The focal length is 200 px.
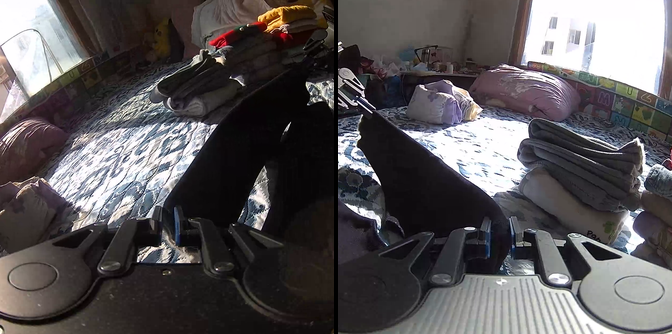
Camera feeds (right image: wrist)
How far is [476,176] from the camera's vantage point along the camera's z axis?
1.401ft

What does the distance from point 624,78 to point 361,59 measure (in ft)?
6.52

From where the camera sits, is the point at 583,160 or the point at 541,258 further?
the point at 583,160

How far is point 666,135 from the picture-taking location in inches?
46.33

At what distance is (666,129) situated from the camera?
45.75 inches

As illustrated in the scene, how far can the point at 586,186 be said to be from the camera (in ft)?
1.00

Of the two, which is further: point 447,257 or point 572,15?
point 572,15

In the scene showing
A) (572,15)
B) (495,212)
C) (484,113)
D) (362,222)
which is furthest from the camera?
(572,15)

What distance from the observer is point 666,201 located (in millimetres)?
214

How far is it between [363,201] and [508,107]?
1143 millimetres

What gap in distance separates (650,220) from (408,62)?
1.96 metres

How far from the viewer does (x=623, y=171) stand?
282 mm

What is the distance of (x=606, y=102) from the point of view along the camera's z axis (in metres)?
1.43

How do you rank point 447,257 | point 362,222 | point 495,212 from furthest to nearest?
1. point 362,222
2. point 495,212
3. point 447,257

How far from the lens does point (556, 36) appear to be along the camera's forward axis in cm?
151.7

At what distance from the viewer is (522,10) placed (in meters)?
1.59

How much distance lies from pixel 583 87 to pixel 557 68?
0.946 feet

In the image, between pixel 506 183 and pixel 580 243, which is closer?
pixel 580 243

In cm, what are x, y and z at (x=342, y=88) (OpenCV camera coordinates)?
(-35.5, -17.7, 30.3)

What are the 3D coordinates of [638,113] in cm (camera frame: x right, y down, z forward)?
(105.7, -43.2, 128.2)

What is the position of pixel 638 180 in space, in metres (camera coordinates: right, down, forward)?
(0.228, 0.022, 0.285)

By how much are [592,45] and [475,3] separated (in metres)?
1.55

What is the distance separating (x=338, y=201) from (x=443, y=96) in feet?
2.01
